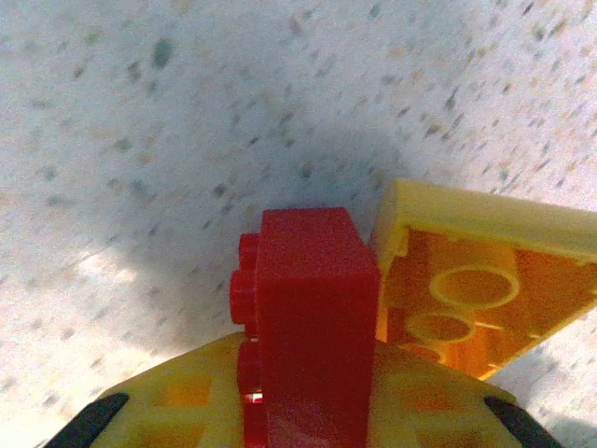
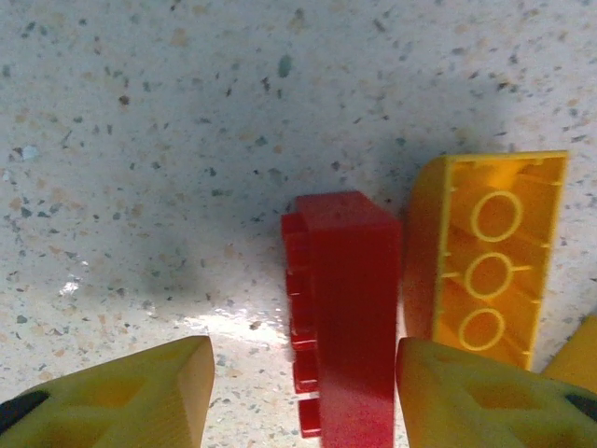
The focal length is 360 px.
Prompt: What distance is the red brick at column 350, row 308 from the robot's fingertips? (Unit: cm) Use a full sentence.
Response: The gap between the jaw tips and the red brick at column 350, row 308 is about 2.2cm.

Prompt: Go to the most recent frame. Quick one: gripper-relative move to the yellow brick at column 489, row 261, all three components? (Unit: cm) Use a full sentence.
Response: The end effector reaches the yellow brick at column 489, row 261 with its fingertips after moving 5.0cm right, 1.9cm up and 1.6cm forward.

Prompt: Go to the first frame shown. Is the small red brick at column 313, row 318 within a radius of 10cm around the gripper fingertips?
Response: Yes.

